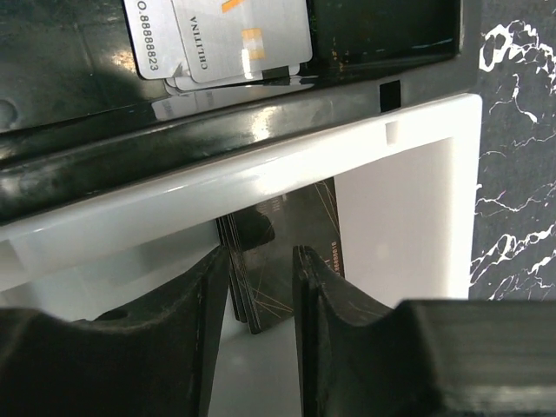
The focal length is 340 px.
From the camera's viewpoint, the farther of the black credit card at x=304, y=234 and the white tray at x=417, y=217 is the black credit card.
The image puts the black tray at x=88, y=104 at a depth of 11.9cm.
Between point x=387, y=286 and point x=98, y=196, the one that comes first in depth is point x=98, y=196.
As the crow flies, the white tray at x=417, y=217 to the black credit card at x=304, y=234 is 6.2cm.
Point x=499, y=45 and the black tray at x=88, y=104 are 23.4cm apart.
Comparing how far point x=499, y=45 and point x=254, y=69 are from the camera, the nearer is point x=254, y=69.
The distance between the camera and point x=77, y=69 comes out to 11.5cm.
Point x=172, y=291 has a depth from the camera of 9.0cm.
